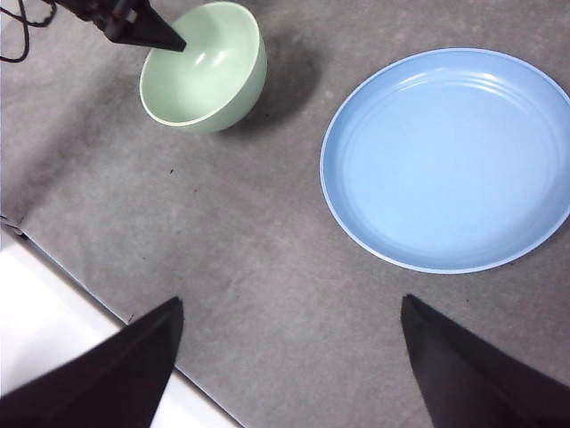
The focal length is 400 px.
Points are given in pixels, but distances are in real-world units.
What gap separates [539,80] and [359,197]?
169 millimetres

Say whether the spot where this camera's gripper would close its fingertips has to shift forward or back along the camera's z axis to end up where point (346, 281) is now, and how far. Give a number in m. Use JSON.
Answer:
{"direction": "forward", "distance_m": 0.215}

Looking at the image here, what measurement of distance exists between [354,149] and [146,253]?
0.24 metres

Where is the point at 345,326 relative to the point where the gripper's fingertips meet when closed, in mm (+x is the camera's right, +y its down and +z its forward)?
(42, 63, 203)

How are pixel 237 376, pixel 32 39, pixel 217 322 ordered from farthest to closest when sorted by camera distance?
1. pixel 32 39
2. pixel 217 322
3. pixel 237 376

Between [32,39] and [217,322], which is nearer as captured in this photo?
[217,322]

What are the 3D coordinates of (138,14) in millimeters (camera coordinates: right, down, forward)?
(-142, -183, 373)

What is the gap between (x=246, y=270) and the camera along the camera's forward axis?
14.68 inches

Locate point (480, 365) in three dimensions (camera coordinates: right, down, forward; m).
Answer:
(0.038, 0.031, 0.082)

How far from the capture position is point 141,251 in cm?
41.9

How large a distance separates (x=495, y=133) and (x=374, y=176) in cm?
10.5

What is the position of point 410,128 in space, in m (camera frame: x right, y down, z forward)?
(0.108, -0.077, 0.368)

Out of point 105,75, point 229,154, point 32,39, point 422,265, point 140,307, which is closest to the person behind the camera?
point 422,265

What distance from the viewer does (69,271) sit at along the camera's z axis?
0.44 metres

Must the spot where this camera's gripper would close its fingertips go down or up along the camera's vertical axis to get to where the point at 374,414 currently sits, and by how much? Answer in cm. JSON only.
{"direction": "down", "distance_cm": 11.9}

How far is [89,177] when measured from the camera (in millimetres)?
482

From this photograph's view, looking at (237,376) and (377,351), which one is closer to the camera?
(377,351)

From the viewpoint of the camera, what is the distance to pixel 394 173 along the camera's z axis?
35.7 centimetres

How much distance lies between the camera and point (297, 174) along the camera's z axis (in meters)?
0.39

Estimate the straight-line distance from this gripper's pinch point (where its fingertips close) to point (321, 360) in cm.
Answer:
21.9

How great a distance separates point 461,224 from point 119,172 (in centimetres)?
37.1

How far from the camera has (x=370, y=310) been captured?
0.32 m

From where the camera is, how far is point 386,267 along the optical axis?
1.087 feet

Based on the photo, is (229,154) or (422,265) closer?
(422,265)

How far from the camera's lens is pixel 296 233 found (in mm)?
370

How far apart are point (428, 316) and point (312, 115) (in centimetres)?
33.0

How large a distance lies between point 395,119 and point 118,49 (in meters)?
0.40
